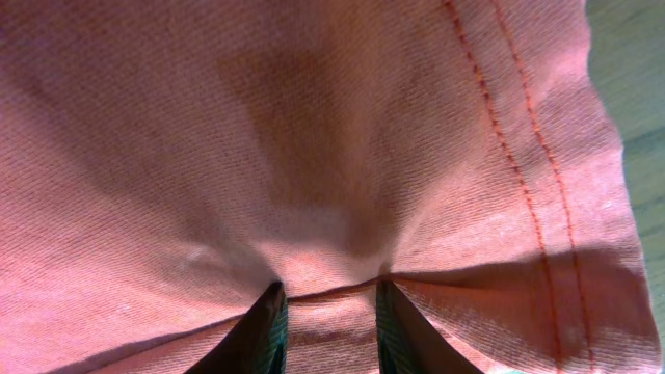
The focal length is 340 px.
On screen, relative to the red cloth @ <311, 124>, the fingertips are lower.
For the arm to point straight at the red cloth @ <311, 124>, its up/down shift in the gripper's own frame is 0.054 m up.
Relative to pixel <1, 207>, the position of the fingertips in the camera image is lower.
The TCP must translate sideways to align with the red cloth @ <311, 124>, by 0.003 m left.
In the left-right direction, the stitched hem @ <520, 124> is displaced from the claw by 0.041 m right.
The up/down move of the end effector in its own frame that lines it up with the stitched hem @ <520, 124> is 0.053 m up.
